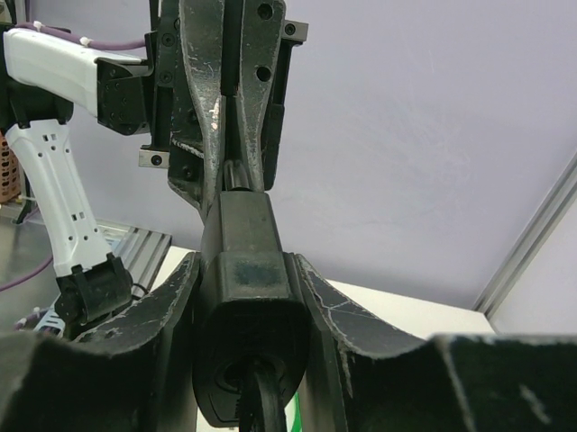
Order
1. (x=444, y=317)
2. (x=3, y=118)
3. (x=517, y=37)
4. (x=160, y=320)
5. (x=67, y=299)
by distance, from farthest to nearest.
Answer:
1. (x=444, y=317)
2. (x=517, y=37)
3. (x=67, y=299)
4. (x=3, y=118)
5. (x=160, y=320)

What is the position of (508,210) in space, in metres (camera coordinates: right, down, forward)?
(0.430, -0.011, 0.805)

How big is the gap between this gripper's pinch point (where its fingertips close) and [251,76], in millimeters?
87

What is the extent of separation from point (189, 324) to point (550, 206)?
87.5cm

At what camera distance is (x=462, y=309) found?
88.1 centimetres

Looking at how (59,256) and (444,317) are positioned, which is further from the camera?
(444,317)

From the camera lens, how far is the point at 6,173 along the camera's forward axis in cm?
73.1

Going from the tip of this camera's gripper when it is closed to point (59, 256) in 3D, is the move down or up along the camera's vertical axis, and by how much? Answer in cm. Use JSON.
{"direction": "down", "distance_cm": 3.4}

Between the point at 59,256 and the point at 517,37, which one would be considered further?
the point at 517,37

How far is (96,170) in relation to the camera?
2.494 ft

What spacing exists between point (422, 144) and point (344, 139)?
141 millimetres

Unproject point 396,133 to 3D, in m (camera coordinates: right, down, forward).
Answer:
(0.194, -0.150, 0.728)

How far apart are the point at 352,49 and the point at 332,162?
7.91 inches

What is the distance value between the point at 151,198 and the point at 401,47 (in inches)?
21.53

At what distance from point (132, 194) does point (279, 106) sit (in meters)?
0.657

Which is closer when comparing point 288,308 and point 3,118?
point 288,308

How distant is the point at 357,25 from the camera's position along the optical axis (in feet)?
2.093

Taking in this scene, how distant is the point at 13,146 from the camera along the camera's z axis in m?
0.441

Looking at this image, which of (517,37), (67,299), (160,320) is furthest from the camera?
(517,37)

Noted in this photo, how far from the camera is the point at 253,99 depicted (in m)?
0.174

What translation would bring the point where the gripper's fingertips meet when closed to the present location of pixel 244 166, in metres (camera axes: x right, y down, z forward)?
(-0.002, -0.037, 0.004)

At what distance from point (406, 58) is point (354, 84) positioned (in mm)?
90

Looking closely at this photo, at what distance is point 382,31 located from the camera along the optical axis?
2.105 feet

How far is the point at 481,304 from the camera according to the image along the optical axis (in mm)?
909

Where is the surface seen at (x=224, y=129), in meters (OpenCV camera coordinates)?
(-0.027, -0.037, 0.163)

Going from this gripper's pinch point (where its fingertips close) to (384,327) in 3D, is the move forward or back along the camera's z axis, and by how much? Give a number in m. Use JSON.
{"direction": "back", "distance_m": 0.068}

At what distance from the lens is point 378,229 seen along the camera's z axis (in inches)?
32.63
